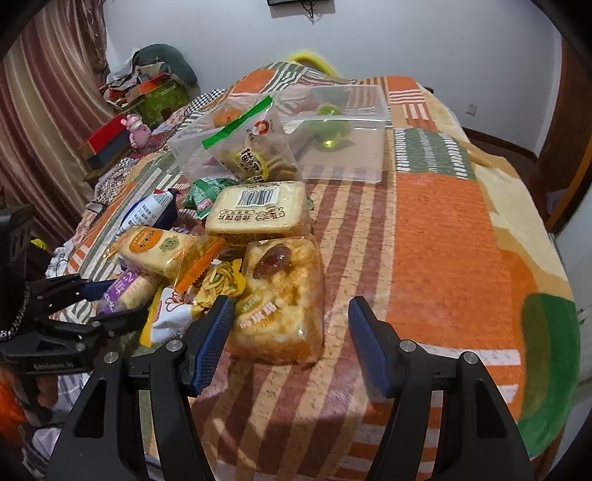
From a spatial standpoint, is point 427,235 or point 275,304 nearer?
point 275,304

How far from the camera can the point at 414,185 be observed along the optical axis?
0.19 metres

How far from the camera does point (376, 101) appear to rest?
0.26 m

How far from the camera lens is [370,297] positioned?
5.13 inches

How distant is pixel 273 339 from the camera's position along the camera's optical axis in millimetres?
104

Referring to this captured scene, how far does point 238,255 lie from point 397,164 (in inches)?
7.57

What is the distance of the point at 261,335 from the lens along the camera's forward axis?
0.347 ft

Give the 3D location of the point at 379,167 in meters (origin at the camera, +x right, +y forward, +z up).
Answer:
(0.086, 0.195, 0.075)

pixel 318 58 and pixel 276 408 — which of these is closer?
pixel 276 408

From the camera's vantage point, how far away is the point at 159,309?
12.1 cm

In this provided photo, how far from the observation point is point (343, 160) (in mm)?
202

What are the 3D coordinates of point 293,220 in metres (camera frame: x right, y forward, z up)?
(0.003, 0.147, 0.016)

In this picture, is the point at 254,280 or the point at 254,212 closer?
the point at 254,280

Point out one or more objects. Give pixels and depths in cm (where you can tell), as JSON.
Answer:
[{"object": "clear-wrapped pastry", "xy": [281, 296]}, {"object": "barcoded biscuit pack", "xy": [259, 213], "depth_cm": 15.7}, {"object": "green strip", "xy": [239, 123], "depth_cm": 17.8}, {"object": "clear plastic box", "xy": [344, 122]}]

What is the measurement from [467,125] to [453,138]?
5.449 feet

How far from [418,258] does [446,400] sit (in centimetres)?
10.7

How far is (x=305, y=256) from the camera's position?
12.8 centimetres

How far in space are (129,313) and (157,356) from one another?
10.0cm
